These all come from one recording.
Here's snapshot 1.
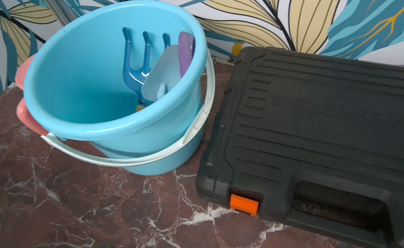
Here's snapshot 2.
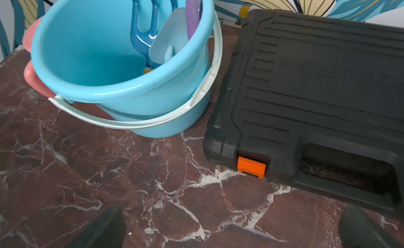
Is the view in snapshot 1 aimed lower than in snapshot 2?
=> no
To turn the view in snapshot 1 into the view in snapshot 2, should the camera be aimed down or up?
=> down
